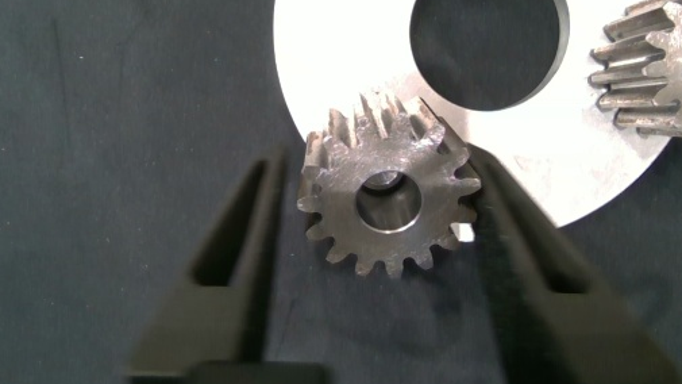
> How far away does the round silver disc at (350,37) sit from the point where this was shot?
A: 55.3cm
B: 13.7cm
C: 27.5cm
B: 13.7cm
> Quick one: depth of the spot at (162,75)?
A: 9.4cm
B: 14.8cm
B: 14.8cm
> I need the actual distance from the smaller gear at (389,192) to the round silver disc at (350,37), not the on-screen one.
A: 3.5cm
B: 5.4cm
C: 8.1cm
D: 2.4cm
B: 5.4cm
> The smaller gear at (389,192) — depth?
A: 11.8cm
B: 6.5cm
A: 11.8cm
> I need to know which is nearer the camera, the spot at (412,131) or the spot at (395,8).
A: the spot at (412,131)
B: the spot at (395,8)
A: the spot at (412,131)
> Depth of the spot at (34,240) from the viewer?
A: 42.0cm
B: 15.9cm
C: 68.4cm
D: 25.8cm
B: 15.9cm
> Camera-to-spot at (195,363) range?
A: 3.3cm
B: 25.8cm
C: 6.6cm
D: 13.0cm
C: 6.6cm
